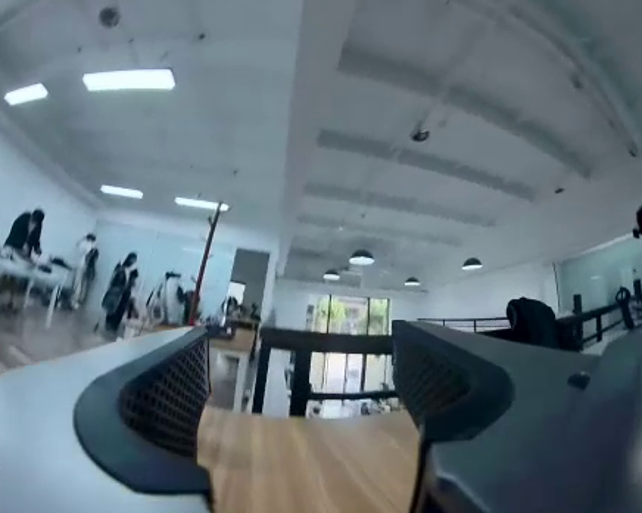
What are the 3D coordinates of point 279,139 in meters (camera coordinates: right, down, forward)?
(-0.692, -1.943, 3.330)

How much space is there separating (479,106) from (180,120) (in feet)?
14.904

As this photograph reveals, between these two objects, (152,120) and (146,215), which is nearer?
(152,120)

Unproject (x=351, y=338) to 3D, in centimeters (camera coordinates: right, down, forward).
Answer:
(12.0, 32.5, 87.4)

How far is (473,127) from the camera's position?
2.602 metres

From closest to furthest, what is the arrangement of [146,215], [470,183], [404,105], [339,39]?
1. [339,39]
2. [404,105]
3. [470,183]
4. [146,215]

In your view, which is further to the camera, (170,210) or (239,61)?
(170,210)

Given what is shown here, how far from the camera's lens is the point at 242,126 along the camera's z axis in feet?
9.991

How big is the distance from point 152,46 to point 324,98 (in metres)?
2.745

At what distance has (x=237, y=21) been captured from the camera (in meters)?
1.446

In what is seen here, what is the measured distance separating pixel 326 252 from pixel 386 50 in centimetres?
614.9

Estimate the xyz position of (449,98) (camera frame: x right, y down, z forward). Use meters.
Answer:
(1.656, -1.903, 2.144)

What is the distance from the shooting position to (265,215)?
18.724 feet

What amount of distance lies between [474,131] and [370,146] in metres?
1.669

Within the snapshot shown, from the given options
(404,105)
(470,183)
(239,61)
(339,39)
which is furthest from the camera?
(470,183)

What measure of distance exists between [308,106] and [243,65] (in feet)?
6.386

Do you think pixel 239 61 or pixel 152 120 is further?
pixel 152 120

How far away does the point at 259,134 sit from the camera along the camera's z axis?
3230 millimetres

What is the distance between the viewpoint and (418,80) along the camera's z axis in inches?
79.12

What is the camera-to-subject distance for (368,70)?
1.912 meters

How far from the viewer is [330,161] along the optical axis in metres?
3.779

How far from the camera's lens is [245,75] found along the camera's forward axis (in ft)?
7.089

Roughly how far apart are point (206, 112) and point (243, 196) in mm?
2696
